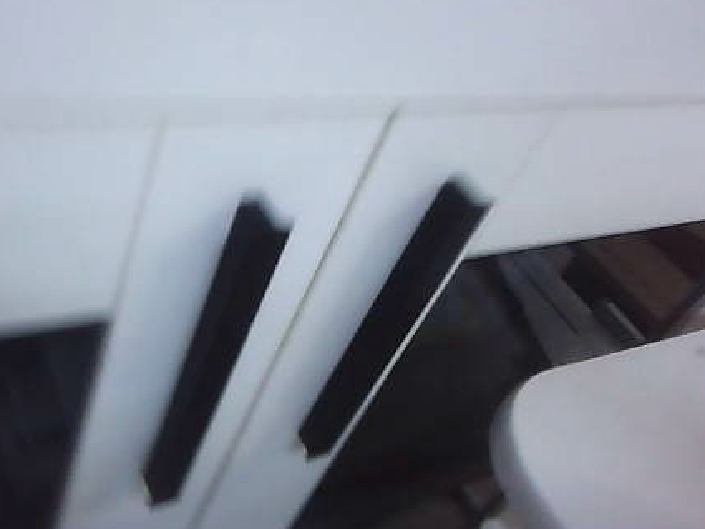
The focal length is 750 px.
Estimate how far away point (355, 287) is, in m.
0.258
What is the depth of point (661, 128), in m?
0.280
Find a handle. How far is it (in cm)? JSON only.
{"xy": [254, 242], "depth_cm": 19.5}
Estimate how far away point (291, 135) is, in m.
0.192
